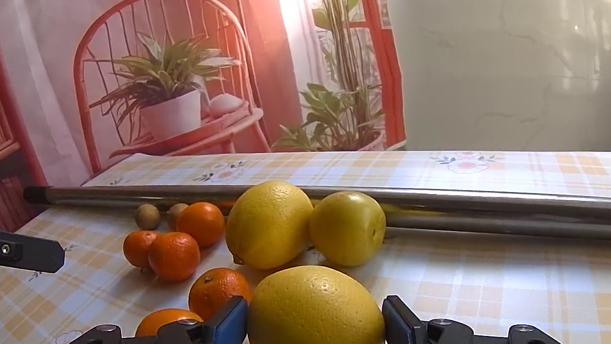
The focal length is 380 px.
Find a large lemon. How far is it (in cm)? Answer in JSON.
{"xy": [314, 325], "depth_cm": 11.6}
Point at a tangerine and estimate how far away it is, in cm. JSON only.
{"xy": [172, 252], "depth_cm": 25.0}
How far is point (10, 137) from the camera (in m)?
0.551
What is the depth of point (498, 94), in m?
1.123
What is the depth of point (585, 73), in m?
0.949
